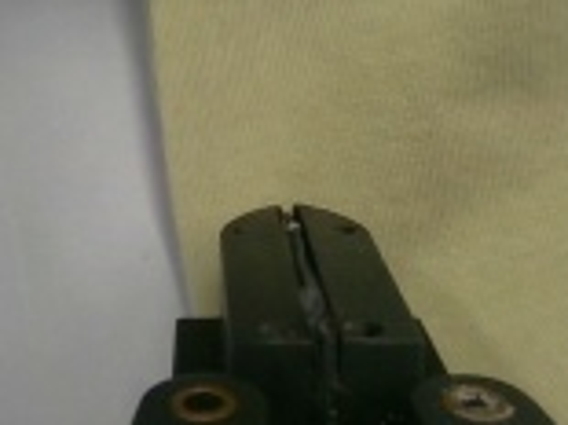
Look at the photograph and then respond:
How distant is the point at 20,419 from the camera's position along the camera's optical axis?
4.35 inches

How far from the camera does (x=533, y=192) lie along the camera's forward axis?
0.102 meters

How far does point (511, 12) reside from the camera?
10.1 cm

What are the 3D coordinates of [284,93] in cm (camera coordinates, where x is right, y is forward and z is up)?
(0.0, 10.5, 1.6)

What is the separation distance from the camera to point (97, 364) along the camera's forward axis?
0.114 metres

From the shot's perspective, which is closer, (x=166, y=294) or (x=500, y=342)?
(x=500, y=342)

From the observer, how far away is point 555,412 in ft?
0.302

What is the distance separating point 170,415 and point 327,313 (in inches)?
0.77

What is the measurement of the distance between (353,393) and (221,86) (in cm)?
5.0

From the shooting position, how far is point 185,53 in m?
0.109

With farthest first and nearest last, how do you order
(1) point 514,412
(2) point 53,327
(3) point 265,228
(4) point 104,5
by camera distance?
1. (4) point 104,5
2. (2) point 53,327
3. (3) point 265,228
4. (1) point 514,412

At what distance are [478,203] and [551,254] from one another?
0.035ft

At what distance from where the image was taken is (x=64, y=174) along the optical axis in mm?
129

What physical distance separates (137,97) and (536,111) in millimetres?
66

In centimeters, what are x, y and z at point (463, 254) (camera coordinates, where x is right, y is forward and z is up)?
(2.2, 10.0, -0.5)

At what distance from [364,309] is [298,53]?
42 mm

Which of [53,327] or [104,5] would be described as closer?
[53,327]

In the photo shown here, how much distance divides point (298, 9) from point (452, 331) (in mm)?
46

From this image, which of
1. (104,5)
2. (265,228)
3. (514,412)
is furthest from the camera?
(104,5)

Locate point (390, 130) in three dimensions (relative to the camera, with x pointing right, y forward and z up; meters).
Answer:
(0.013, 0.102, 0.010)

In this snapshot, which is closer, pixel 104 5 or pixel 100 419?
pixel 100 419

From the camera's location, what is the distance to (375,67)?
4.07 inches

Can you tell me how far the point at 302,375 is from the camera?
0.236 feet
